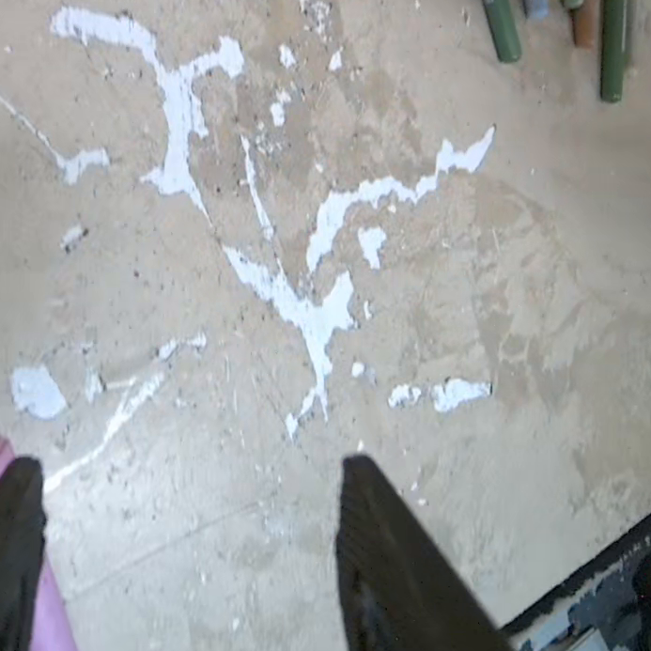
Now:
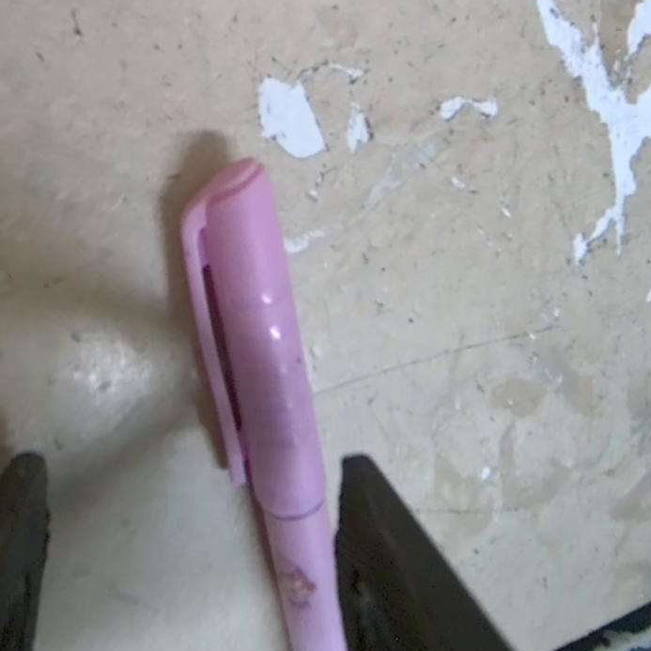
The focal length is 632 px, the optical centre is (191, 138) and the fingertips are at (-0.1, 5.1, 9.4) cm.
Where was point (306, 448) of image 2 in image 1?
[59, 647]
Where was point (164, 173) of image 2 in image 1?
out of view
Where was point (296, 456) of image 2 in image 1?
out of view
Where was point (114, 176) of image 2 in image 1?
out of view
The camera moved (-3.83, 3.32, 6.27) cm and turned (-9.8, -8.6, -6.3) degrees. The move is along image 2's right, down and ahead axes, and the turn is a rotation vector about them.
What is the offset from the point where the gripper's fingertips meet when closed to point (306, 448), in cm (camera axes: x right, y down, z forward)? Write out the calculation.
Same point in image 1: (59, 647)
Lens distortion: small
Without the rotation = (59, 647) rotated by (9.8, 8.6, 6.3) degrees = (122, 470)
Parallax in x = 122 - 306 = -184 px
Pixels from centre = 122 - 191 = -69 px
Depth = (focal length · move right - pixels from centre · move ahead) / parallax = (632 · (-3.83) - (-69) · 6.27) / (-184) = (-2420.56 - (-432.63)) / (-184) = -1987.93 / (-184) = 10.8 cm
Right of the camera ≈ 2.0 cm
Down from the camera ≈ 5.0 cm
From the fingertips = (right, down, depth) - fingertips = (2.0, 5.0, 10.8) - (-0.1, 5.1, 9.4) = (2.1, -0.1, 1.4) cm
Between the fingers? maybe
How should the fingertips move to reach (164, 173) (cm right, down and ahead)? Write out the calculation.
Same point in image 1: out of view, so can't triangulate
Estimated depth ≈ 10.8 cm
Right of the camera = (x - centre x) · depth / focal length = (164 - 191) · 10.8 / 632 = -0.5 cm
Down from the camera = (y - centre y) · depth / focal length = (173 - 138) · 10.8 / 632 = 0.6 cm
From the fingertips = (right, down, depth) - fingertips = (-0.5, 0.6, 10.8) - (-0.1, 5.1, 9.4) = (-0.4, -4.5, 1.4) cm
Between the fingers? no
